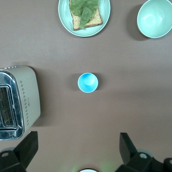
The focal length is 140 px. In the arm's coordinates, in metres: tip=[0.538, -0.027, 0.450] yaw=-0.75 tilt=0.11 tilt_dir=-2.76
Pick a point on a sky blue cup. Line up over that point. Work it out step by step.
Sky blue cup: at (88, 82)
Spot straight below the gripper: (90, 83)
Gap right in the picture ≈ -0.010 m
Gap up in the picture ≈ 0.002 m
Picture right, in the arm's axes = (cos(yaw), sin(yaw)) = (cos(-0.75), sin(-0.75)) = (0.732, -0.682)
Picture up, in the arm's axes = (-sin(yaw), cos(yaw)) = (0.682, 0.732)
Move = gap right * picture right + gap up * picture up = -0.010 * (0.732, -0.682) + 0.002 * (0.682, 0.732) = (-0.006, 0.008) m
Goal = tip + move = (0.538, -0.027) + (-0.006, 0.008) = (0.532, -0.019) m
Length of the move = sqrt((-0.006)^2 + 0.008^2) = 0.010 m
Lined up to begin with (within 0.02 m)? 0.010 < 0.02, so yes
